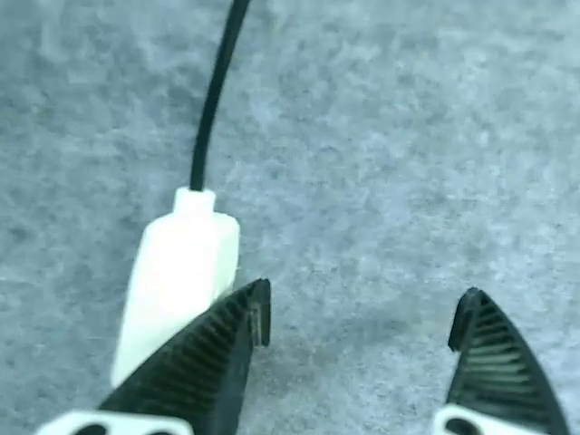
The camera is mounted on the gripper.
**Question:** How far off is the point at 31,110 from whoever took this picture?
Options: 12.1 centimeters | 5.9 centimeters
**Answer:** 12.1 centimeters

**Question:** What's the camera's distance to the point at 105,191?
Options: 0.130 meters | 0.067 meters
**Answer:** 0.130 meters

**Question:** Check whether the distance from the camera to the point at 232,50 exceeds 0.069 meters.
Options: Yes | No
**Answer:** Yes

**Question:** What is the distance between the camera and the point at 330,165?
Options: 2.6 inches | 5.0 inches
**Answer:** 5.0 inches

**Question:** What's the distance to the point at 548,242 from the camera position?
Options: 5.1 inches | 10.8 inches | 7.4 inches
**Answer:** 5.1 inches

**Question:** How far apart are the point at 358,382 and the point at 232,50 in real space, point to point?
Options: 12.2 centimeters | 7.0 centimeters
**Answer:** 12.2 centimeters

